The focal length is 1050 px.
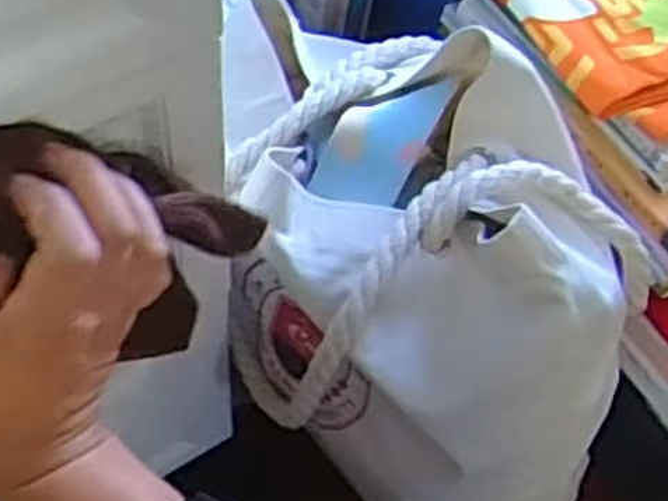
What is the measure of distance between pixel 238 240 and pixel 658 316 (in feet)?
1.155

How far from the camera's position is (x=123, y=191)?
0.405 meters

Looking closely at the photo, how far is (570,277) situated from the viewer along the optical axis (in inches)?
21.89

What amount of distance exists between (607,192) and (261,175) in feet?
0.796

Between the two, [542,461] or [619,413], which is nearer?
[542,461]

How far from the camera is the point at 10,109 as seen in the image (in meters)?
0.392

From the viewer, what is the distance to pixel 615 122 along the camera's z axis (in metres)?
0.701

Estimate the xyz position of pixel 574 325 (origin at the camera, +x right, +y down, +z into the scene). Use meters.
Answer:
(0.130, 0.041, 0.571)

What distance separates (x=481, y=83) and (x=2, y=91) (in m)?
0.343

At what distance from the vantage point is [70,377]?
0.404 metres

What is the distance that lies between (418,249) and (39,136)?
10.41 inches

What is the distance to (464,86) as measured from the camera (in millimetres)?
638

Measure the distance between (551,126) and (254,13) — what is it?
0.640 ft

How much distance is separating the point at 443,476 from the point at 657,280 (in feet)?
0.624

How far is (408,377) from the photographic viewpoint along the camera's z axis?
593 millimetres

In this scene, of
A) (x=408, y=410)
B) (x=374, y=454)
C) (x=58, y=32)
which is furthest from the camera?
(x=374, y=454)

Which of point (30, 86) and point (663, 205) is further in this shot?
point (663, 205)

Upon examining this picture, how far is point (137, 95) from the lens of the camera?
1.414ft

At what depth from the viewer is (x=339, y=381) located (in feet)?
2.106

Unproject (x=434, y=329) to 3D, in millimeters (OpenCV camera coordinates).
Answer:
(56, 44, 586)

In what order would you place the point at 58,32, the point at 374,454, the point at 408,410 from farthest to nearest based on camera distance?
the point at 374,454
the point at 408,410
the point at 58,32

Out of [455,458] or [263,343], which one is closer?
[455,458]

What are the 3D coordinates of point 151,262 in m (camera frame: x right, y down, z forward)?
(-0.072, 0.005, 0.417)
